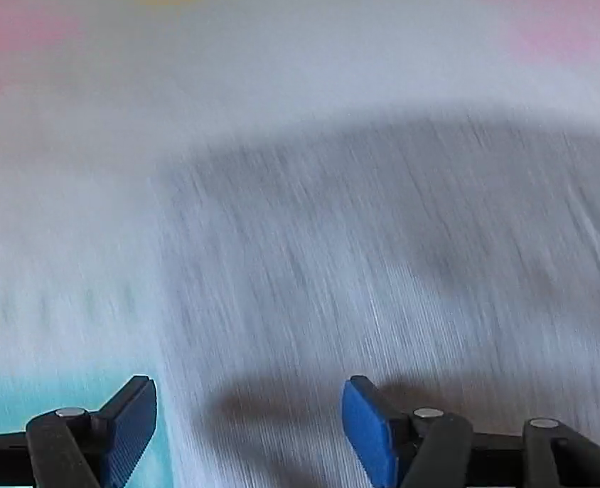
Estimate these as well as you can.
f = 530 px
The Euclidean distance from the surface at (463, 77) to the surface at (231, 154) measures 6.5 inches.
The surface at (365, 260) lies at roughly 8.6 inches from the camera.
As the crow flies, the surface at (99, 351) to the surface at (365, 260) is 4.3 inches.
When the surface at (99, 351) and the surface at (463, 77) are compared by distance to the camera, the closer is the surface at (99, 351).
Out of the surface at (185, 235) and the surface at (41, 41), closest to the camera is the surface at (185, 235).
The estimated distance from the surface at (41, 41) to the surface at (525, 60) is 13.3 inches.
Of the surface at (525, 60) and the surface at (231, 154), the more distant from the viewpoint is the surface at (525, 60).
